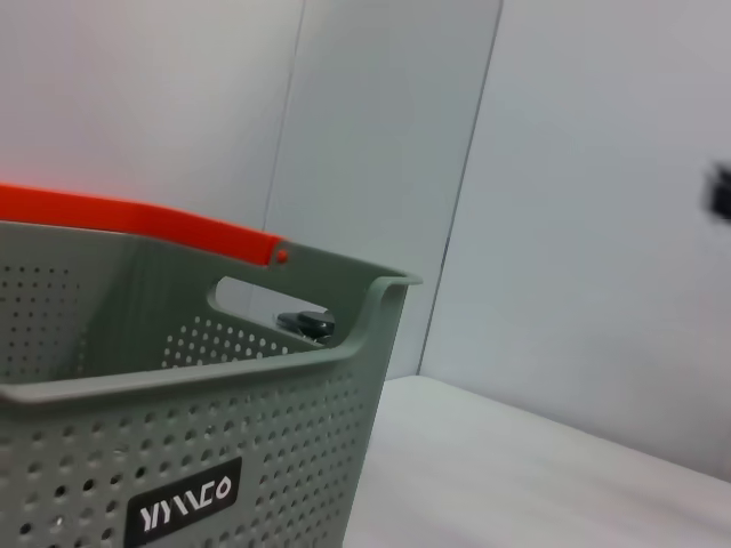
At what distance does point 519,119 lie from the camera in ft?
3.080

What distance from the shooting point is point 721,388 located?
0.834 meters

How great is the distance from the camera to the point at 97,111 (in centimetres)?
49.1

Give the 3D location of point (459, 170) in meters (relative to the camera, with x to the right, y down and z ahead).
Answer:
(0.141, -0.150, 0.965)

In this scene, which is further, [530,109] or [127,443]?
[530,109]

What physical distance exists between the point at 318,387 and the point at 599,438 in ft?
2.120

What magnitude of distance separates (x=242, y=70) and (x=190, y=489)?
410mm

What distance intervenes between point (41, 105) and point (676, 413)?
0.768m

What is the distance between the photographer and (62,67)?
1.518 feet

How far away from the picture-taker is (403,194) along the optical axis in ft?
2.808

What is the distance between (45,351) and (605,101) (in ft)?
2.357

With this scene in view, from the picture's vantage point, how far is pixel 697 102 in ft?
2.752

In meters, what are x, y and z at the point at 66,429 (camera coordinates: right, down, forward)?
(-0.091, 0.048, 0.220)

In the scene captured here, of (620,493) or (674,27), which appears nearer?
(620,493)

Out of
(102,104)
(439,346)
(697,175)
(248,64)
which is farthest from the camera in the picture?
(439,346)

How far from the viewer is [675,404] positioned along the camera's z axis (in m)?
0.858

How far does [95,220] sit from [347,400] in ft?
0.808

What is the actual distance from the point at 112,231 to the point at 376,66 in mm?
360

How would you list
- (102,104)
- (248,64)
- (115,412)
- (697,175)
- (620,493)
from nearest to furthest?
(115,412)
(102,104)
(248,64)
(620,493)
(697,175)

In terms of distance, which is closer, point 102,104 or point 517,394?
point 102,104

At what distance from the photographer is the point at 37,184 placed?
1.535ft

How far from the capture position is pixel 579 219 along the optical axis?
905mm

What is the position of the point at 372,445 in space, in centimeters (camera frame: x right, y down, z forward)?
(1.4, 16.4, 68.1)
